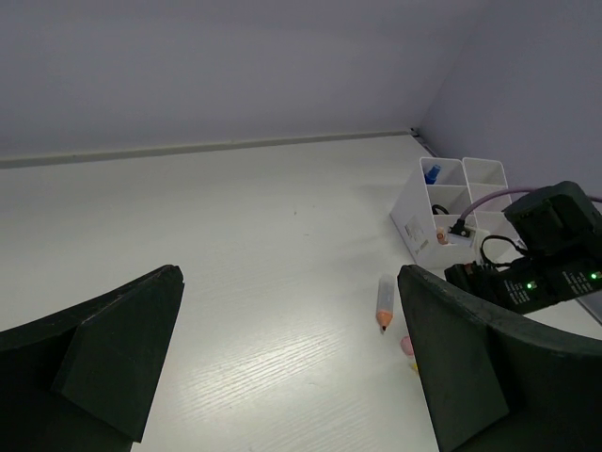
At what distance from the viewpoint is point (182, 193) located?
61.7 centimetres

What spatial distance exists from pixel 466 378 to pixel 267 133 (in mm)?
761

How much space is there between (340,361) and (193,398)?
0.193 metres

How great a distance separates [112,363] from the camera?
0.320 ft

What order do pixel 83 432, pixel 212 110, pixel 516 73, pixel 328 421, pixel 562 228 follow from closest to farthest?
pixel 83 432 < pixel 562 228 < pixel 328 421 < pixel 212 110 < pixel 516 73

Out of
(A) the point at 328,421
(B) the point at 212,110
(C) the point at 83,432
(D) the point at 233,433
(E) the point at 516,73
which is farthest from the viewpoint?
(E) the point at 516,73

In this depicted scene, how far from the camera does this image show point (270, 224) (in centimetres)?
62.5

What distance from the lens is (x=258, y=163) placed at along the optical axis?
2.380ft

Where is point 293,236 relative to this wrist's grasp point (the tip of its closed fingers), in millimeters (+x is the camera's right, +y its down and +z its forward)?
(-12, -7, 471)

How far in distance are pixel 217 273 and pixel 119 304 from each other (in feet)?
1.439

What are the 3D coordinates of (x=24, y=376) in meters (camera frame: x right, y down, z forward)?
(-0.052, 0.027, 0.068)

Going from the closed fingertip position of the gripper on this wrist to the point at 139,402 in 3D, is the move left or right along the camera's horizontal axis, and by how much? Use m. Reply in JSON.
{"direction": "left", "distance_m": 0.045}

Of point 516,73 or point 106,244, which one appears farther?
point 516,73

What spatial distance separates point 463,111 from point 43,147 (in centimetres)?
89.7

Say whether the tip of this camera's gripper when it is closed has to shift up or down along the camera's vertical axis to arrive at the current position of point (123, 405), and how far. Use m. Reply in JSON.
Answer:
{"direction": "down", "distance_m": 0.033}

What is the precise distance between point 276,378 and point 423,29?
29.75 inches

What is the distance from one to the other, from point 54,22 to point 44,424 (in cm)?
59.2

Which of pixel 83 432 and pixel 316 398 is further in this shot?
pixel 316 398

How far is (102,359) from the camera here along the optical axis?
0.093 m

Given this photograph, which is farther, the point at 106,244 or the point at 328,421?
the point at 106,244

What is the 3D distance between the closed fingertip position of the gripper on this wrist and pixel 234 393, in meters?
0.337

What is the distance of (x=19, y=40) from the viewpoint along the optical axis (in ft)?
1.591

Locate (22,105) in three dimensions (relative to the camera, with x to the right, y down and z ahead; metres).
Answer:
(-0.420, -0.187, 0.543)

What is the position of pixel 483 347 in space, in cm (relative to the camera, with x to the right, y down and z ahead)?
(4.1, 2.6, 8.2)

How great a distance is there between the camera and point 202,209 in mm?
607

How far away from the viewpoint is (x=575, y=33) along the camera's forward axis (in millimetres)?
685

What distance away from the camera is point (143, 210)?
573mm
